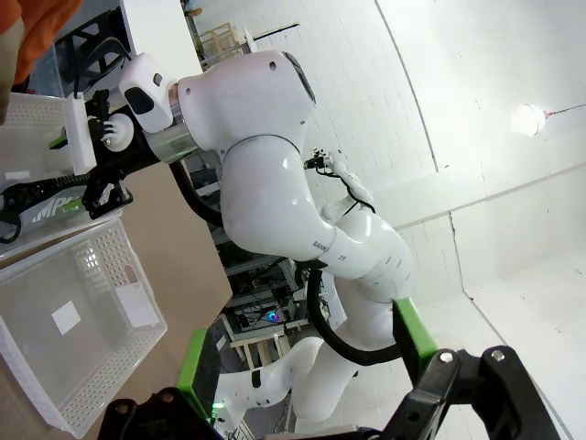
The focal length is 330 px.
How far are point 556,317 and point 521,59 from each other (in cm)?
323.9

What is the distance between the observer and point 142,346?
479 millimetres

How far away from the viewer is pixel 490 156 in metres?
3.684

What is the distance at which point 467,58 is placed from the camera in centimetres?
340.1

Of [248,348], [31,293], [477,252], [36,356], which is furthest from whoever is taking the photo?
[477,252]

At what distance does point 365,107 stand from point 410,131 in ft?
2.039

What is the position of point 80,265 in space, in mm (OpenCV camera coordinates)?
(-350, 65, 463)

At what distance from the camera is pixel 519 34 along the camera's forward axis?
3.146 meters

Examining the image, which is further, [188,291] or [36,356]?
[188,291]

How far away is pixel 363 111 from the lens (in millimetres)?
3822

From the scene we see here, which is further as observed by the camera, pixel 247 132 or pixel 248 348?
pixel 248 348

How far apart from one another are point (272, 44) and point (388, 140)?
1889mm

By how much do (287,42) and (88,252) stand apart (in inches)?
156.68

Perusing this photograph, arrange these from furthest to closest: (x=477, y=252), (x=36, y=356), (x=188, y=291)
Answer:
1. (x=477, y=252)
2. (x=188, y=291)
3. (x=36, y=356)

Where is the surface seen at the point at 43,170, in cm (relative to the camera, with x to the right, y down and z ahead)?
(-40.4, -8.9, 42.3)

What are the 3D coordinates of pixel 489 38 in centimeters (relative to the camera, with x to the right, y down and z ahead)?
(249.2, -238.0, 326.4)

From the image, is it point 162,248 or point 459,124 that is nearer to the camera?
point 162,248

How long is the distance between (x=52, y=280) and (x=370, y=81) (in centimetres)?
398.6

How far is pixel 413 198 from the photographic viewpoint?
13.162 ft

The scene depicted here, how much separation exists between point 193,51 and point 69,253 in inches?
46.39

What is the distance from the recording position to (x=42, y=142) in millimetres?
427

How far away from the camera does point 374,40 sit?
11.662 feet

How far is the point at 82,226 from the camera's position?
0.411m
